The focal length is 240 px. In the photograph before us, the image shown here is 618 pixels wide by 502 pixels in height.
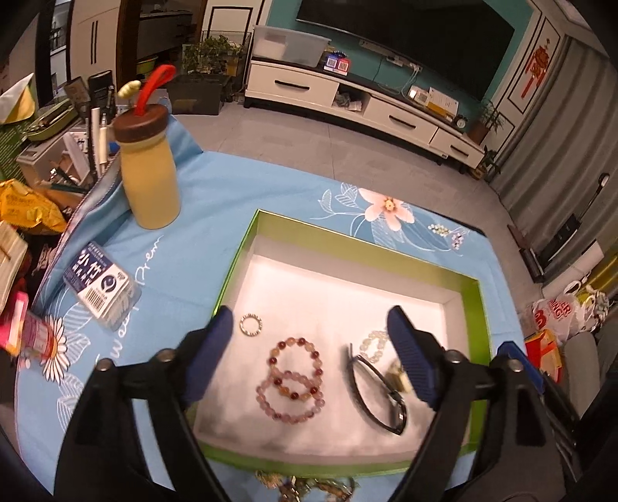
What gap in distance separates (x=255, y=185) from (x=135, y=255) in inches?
7.69

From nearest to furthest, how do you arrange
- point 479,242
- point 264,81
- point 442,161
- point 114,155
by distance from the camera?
1. point 114,155
2. point 479,242
3. point 264,81
4. point 442,161

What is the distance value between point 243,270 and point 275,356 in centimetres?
8.9

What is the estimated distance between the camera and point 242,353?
0.653ft

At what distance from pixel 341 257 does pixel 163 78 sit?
0.268m

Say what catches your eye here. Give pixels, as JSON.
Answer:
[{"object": "green box", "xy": [247, 247]}]

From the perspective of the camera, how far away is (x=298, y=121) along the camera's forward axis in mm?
1519

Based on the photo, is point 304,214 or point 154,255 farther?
point 304,214

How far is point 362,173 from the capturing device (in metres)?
1.328

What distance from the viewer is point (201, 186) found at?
31.1 centimetres

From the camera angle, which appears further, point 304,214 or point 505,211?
point 505,211

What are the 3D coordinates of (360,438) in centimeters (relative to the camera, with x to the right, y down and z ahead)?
(5.0, 18.9, 17.0)

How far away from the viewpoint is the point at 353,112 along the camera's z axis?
1.511m

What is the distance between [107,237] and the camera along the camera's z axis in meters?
0.214

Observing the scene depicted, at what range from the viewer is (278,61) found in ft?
3.901

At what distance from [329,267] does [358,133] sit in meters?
1.693

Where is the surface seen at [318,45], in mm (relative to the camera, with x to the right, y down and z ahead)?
(61, -1256, 1106)

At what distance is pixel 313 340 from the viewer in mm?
226
